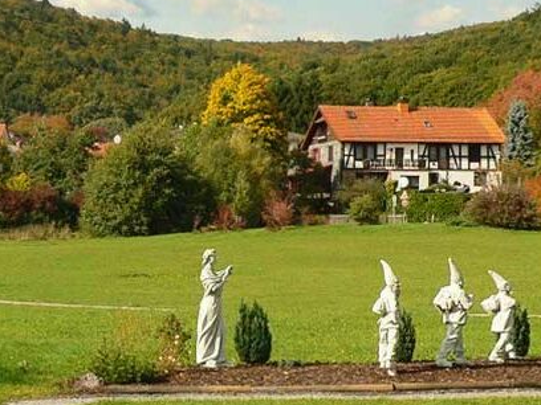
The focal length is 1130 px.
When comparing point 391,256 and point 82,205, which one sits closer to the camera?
point 391,256

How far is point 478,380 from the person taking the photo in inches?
703

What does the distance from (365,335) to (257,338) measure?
692 centimetres

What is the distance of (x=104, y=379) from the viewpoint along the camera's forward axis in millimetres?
17758

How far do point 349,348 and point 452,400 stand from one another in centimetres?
678

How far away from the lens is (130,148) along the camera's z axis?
68456mm

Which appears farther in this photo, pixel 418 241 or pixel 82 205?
pixel 82 205

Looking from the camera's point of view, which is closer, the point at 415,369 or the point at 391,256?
the point at 415,369

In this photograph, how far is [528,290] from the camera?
3772 centimetres

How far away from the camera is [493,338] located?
25.3 m

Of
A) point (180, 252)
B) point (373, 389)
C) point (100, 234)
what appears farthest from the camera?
point (100, 234)

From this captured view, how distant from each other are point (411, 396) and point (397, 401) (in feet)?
1.96

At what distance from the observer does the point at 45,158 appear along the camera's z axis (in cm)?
7928

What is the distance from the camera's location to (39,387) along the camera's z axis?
708 inches

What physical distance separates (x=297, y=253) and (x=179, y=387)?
35603 mm

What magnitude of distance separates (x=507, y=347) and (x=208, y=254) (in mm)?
5444

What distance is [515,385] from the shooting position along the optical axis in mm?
17642

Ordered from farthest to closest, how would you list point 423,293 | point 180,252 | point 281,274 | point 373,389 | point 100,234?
1. point 100,234
2. point 180,252
3. point 281,274
4. point 423,293
5. point 373,389

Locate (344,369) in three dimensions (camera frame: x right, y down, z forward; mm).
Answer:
(1228, 2799, 18796)

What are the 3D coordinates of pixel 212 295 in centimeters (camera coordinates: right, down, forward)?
(-98, 159, 1913)

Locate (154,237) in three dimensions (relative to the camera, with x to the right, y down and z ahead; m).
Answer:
(-6.59, 2.00, 64.18)

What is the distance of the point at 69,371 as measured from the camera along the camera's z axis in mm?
19750

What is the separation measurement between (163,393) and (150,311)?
1283 cm
